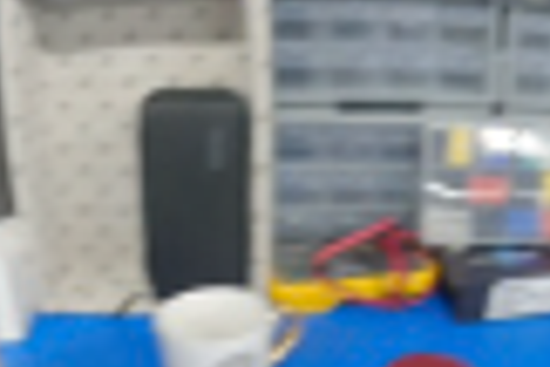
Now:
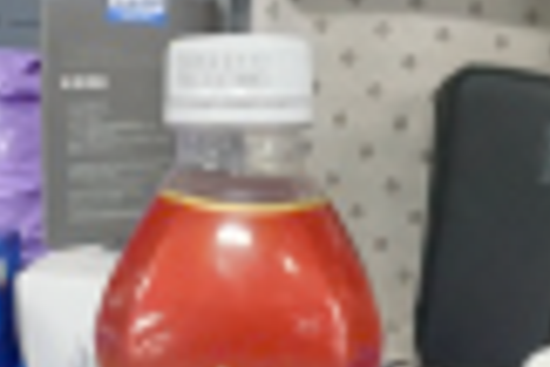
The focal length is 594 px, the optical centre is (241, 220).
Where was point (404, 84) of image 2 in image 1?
[126, 98]
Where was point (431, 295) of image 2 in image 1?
[146, 250]
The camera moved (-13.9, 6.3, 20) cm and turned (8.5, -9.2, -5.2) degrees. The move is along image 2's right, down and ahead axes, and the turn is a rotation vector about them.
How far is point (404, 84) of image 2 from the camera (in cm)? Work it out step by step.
Match in image 1: (126, 98)
Lens distortion: too large to triangulate
Depth by eye ≈ 43.8 cm
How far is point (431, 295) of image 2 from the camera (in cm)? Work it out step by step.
Match in image 1: (146, 250)
Lens distortion: too large to triangulate
Depth by eye ≈ 39.6 cm
